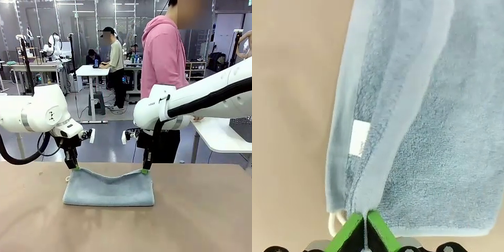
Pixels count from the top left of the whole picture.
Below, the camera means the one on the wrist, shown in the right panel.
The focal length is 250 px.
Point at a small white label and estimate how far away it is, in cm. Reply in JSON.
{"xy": [357, 139], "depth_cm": 21.3}
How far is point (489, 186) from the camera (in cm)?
22.0
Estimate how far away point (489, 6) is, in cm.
18.2
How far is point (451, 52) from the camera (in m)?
0.193
